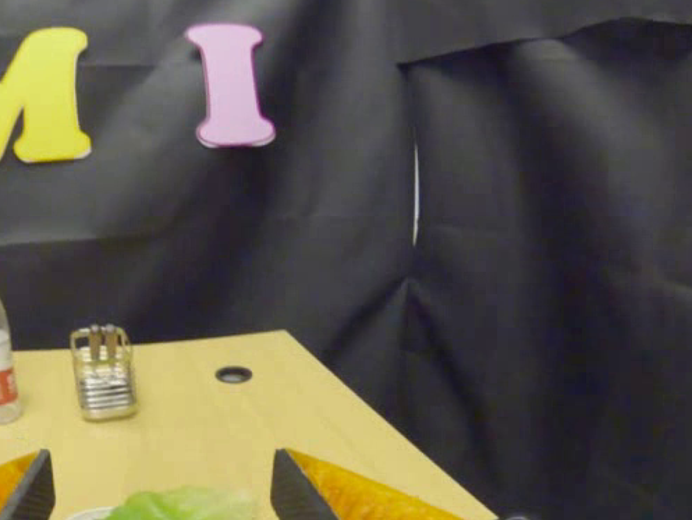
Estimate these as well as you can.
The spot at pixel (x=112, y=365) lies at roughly 463 millimetres from the camera.
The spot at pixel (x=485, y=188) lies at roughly 820 millimetres from the camera.
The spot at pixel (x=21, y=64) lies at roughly 612 millimetres from the camera.
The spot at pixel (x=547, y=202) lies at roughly 718 millimetres from the camera.
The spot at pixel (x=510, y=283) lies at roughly 790 millimetres from the camera.
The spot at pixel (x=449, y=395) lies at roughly 900 millimetres from the camera.
